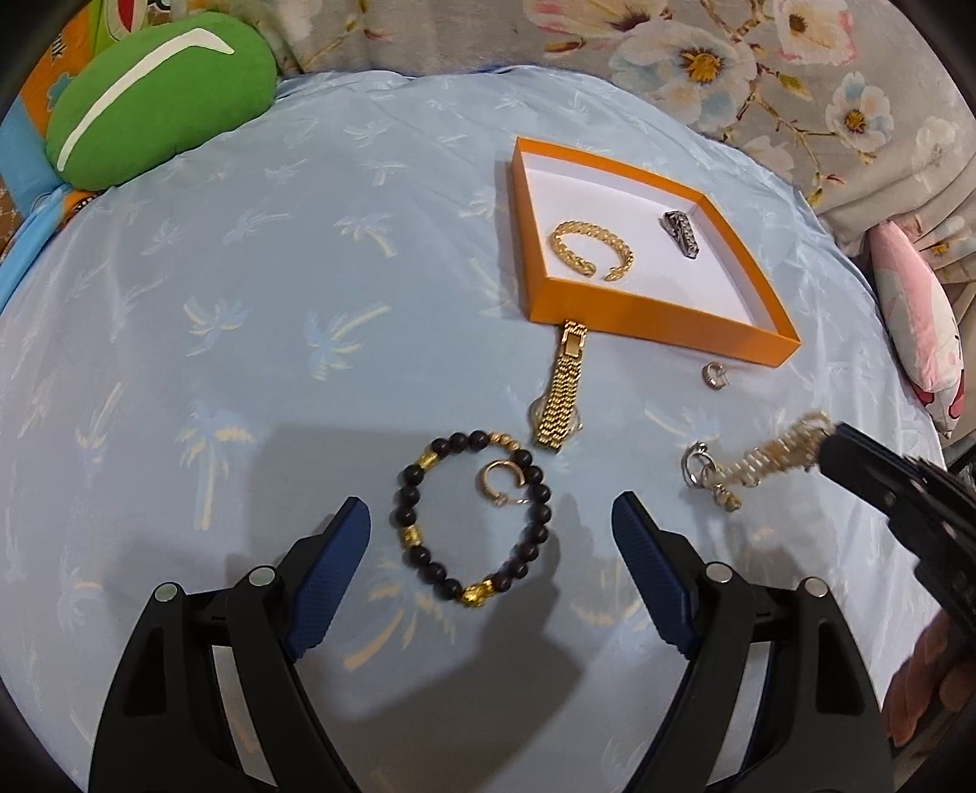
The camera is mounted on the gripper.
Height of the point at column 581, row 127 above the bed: 0.021 meters.
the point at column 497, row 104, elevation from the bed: 0.020 meters.
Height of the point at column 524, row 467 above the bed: 0.000 meters.
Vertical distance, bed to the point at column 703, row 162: 0.037 meters.
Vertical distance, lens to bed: 0.142 meters.
